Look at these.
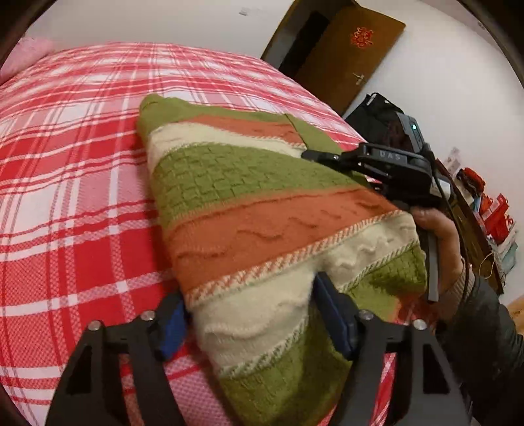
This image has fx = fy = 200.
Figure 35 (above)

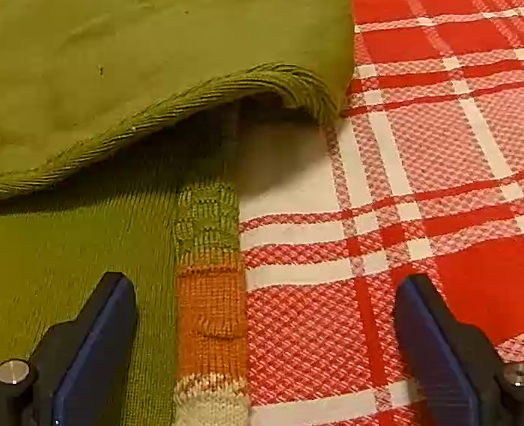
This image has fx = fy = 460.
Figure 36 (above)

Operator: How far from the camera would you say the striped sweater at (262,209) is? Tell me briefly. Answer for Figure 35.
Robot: About 10.5 cm.
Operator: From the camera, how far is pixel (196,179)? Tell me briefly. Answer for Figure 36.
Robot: Approximately 15.1 cm.
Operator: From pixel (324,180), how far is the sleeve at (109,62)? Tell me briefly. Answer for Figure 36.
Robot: Somewhere around 11.4 cm.
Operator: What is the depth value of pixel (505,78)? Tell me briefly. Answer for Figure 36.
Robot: 17.1 cm or so.
